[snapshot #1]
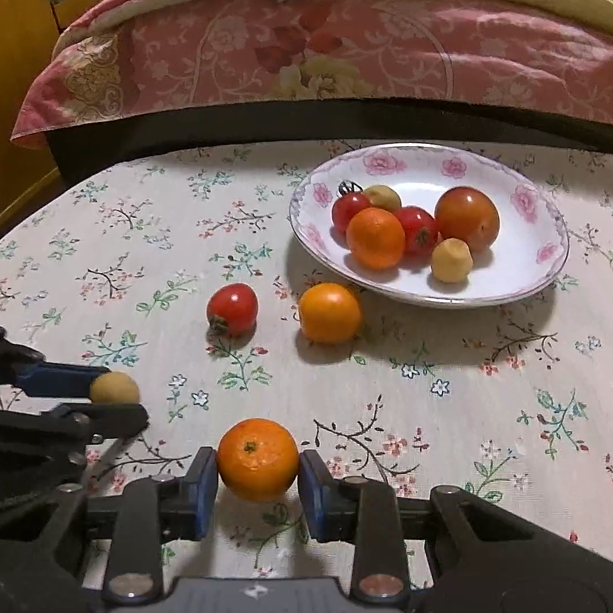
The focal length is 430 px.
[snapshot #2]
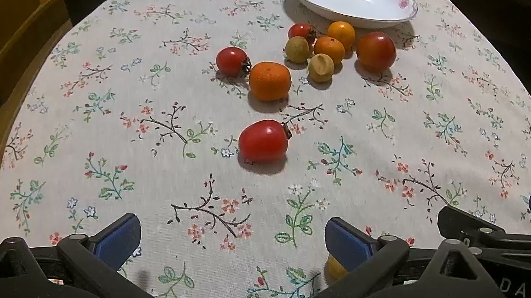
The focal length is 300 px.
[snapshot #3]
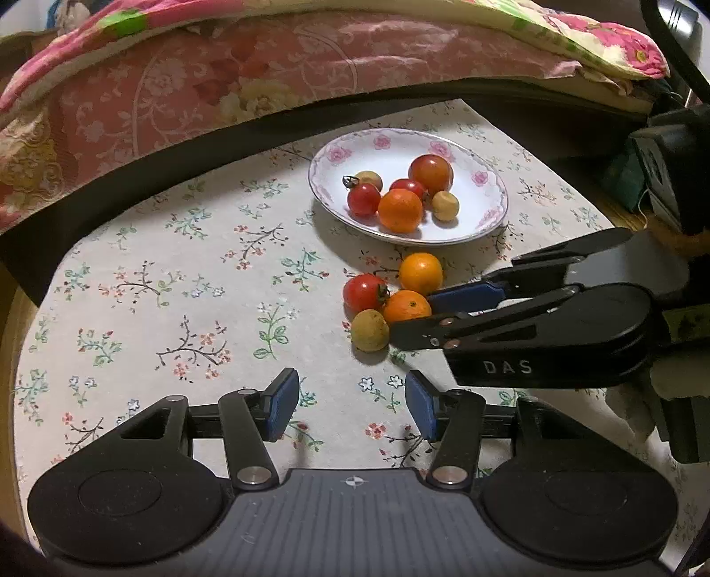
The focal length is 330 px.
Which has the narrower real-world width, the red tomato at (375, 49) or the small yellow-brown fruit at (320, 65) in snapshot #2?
small yellow-brown fruit
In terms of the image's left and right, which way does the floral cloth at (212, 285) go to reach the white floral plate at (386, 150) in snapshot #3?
right
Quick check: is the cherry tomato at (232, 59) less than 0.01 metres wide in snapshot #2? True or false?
false
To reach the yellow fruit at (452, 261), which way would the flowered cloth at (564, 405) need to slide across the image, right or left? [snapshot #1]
left
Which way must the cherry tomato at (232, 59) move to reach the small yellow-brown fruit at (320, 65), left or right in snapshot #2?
right
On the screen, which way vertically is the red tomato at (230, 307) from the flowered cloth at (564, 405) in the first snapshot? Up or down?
up
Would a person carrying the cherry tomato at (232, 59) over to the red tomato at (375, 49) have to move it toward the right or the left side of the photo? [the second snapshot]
right
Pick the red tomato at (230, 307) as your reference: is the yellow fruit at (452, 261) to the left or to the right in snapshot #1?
right
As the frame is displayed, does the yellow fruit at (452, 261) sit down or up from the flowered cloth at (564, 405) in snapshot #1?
up
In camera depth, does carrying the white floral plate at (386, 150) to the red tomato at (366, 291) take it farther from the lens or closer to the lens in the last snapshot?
closer
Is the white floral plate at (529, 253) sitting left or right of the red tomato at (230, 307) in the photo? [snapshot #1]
right
